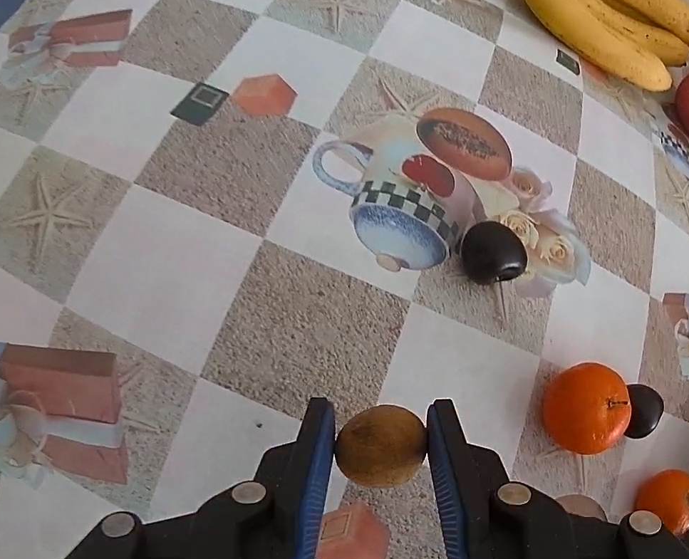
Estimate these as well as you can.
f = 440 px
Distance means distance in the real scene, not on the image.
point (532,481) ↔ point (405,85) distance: 0.203 m
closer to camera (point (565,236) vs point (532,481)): point (532,481)
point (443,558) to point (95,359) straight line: 0.158 m
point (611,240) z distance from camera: 0.209 m
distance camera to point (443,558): 0.146 m
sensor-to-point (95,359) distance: 0.149 m
